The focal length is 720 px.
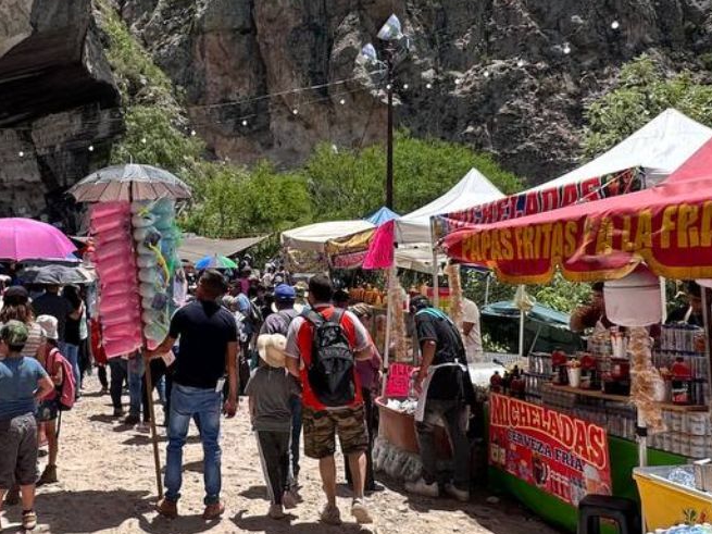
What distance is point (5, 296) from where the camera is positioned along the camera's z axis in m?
6.26

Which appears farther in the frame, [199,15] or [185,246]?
[199,15]

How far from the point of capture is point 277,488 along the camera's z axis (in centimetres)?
598

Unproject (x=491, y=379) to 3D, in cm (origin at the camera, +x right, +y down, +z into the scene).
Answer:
(131, 114, 769)

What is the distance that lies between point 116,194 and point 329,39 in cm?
6204

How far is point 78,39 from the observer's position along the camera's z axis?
2398cm

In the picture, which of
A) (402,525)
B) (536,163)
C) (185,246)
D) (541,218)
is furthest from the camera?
(536,163)

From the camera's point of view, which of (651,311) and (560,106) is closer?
(651,311)

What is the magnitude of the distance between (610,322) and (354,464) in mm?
2338

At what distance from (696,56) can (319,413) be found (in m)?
72.5

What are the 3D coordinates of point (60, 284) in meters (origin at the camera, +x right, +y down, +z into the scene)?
(-4.87, 0.29, 11.22)

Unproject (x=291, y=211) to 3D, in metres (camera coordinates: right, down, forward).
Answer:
(-3.64, -2.92, 38.16)

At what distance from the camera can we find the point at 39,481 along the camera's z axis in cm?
684

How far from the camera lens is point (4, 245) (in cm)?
1131

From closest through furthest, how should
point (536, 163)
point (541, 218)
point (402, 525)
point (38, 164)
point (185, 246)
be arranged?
point (541, 218) → point (402, 525) → point (185, 246) → point (38, 164) → point (536, 163)

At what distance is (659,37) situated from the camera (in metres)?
68.7

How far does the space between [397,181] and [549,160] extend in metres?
25.1

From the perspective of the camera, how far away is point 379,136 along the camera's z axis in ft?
206

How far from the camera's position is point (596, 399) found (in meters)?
6.10

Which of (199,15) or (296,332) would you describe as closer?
(296,332)

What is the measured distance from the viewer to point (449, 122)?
64.2 m

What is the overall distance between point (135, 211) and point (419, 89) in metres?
60.4

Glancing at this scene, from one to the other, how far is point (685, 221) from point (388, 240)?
738cm
